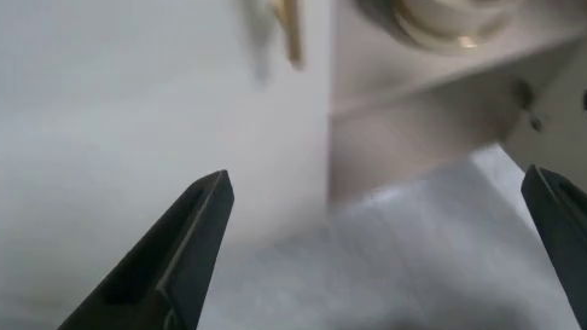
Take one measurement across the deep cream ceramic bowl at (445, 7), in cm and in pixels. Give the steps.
Actual span ≈ 13.5 cm
Opposite edges: (397, 7), (519, 7)
Span in the image = 519 - 397 = 122 px
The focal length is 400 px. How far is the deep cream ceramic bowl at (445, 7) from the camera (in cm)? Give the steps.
Distance = focal length * actual span / span in the image = 400 * 13.5 / 122 = 44.3 cm
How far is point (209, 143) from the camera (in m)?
0.33
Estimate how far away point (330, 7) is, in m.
0.26
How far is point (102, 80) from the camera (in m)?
0.23
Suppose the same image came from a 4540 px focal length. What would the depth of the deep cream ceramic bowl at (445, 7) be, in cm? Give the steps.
Distance = focal length * actual span / span in the image = 4540 * 13.5 / 122 = 502.4 cm
